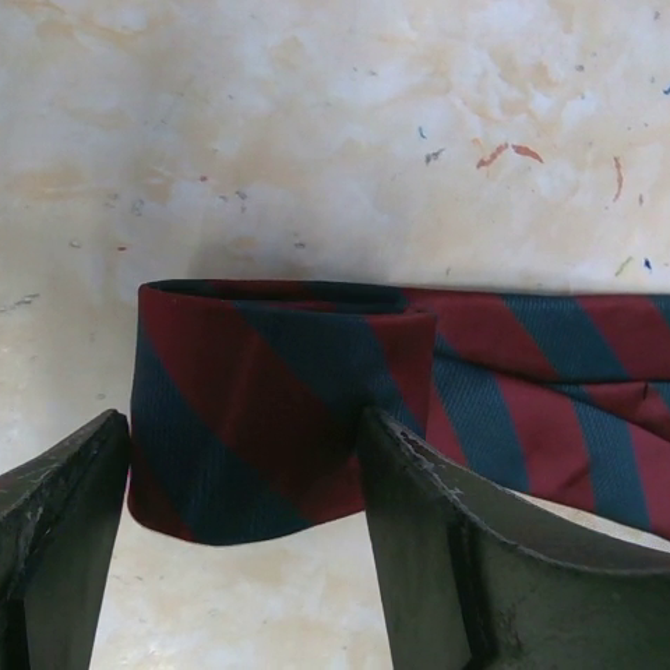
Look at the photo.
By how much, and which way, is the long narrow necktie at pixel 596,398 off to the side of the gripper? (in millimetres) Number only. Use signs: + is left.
-118
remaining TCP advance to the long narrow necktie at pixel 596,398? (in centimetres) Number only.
3.5
